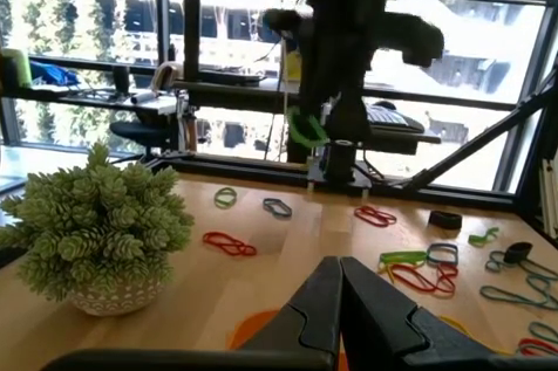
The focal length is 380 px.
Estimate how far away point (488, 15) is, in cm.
280.4
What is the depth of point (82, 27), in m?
3.04
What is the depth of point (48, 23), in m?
3.00
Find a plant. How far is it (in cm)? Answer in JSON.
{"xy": [104, 222], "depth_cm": 29.8}
